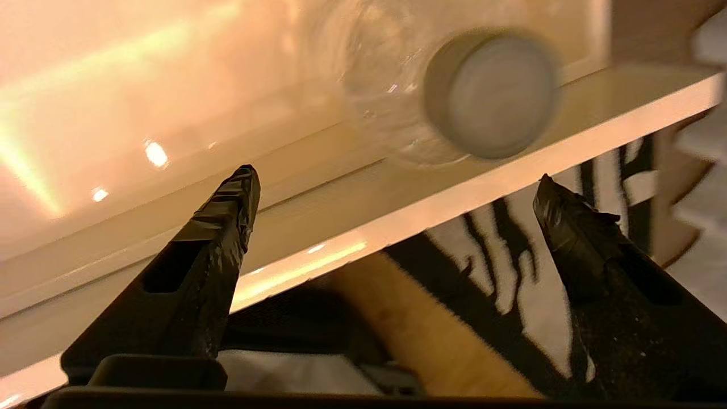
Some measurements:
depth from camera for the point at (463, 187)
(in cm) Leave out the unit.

17.7

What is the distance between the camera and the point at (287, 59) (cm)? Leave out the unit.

24.9

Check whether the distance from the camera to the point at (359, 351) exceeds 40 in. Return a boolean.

False

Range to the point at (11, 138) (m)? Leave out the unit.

0.234

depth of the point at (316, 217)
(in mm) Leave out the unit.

193

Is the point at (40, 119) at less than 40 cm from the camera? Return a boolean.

True

